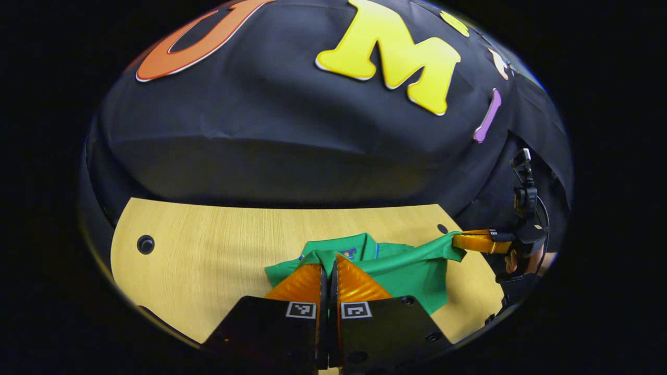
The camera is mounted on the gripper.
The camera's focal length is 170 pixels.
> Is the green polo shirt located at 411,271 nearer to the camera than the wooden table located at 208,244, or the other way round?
the wooden table
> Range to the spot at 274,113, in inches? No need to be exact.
Somewhere near 9 in.
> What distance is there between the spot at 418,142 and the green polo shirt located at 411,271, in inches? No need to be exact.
Somewhere around 13 in.
